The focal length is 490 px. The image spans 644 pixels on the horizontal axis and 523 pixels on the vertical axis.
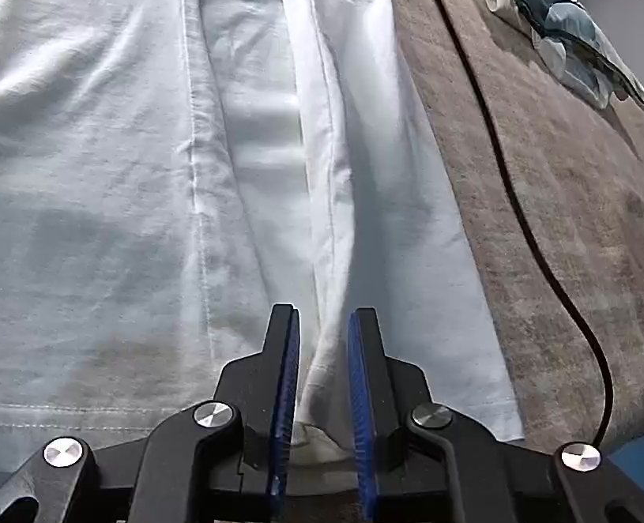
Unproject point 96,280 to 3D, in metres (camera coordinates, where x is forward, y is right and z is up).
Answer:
(0.130, -0.064, -0.007)

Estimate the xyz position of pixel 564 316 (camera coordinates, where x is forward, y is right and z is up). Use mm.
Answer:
(244, 132, -33)

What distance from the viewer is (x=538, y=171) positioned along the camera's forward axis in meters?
0.309

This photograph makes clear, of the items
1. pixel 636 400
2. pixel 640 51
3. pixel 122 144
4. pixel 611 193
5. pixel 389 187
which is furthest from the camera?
pixel 640 51

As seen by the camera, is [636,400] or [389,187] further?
[636,400]

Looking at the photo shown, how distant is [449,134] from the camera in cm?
26.9

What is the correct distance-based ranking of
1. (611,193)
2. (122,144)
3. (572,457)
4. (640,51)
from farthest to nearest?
(640,51) > (611,193) > (122,144) > (572,457)

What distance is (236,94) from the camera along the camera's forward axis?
0.202 metres

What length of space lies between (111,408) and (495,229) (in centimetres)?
20.4

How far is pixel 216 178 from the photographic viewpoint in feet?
0.538

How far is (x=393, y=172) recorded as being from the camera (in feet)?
0.696

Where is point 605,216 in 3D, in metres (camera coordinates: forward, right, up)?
(0.342, 0.226, 0.030)

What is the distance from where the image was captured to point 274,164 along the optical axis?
0.195m

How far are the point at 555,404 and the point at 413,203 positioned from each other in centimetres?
11.8

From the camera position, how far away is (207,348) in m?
0.136

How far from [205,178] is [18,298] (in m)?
0.075

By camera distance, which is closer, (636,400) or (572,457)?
(572,457)

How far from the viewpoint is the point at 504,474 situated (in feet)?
0.226

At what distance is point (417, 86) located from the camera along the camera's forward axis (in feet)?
0.911

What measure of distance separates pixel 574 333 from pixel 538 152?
149 millimetres

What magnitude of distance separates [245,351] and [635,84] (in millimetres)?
630

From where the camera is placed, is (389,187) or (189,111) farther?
(389,187)

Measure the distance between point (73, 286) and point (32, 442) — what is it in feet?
0.152
